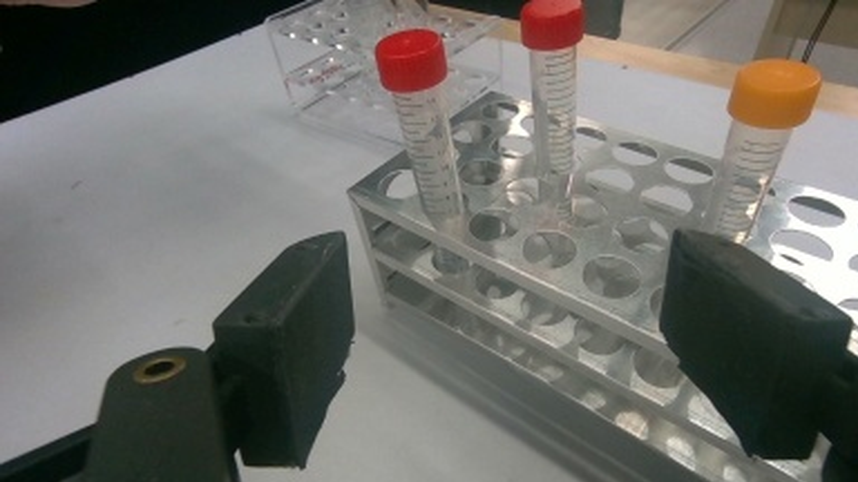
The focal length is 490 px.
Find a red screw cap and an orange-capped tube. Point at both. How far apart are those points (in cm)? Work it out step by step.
Red screw cap: pixel (410, 50), depth ≈ 14.2 cm
Orange-capped tube: pixel (778, 83), depth ≈ 12.8 cm
Offset across the image ≈ 10.1 cm
Depth offset = 14.2 − 12.8 = 1.4 cm
Distance = √(offset across the image² + depth offset²) = √(10.1² + 1.4²) = 10.2 cm
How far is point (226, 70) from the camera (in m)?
0.472
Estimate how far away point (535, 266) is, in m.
0.164
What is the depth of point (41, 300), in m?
0.267
